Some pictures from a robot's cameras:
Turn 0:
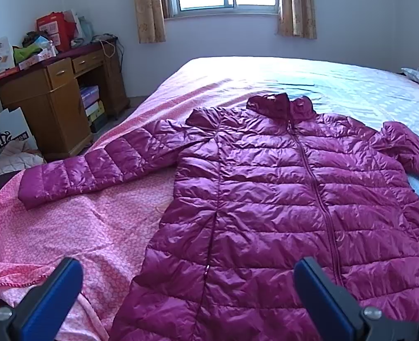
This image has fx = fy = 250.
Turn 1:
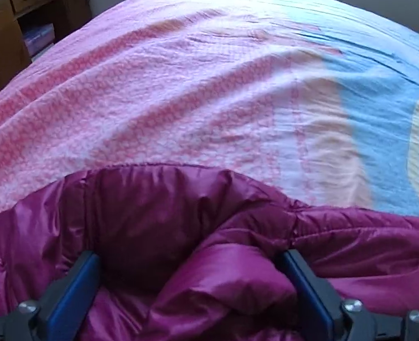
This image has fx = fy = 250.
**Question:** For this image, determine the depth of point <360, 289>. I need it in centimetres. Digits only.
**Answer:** 9

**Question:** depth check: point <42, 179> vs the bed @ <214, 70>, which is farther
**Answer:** bed @ <214, 70>

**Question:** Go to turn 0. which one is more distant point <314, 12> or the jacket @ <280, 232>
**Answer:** point <314, 12>

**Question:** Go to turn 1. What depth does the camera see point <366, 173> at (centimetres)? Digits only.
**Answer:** 15

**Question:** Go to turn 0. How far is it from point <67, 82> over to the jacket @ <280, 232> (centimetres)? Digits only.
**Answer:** 173

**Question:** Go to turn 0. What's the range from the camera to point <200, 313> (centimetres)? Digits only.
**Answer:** 22

